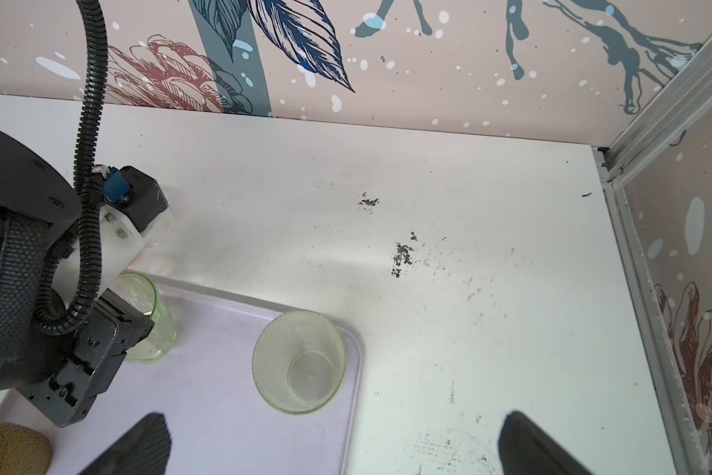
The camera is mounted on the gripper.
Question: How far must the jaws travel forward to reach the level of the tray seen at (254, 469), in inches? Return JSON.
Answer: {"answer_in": 5.8}

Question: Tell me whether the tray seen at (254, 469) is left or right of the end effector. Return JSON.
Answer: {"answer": "left"}

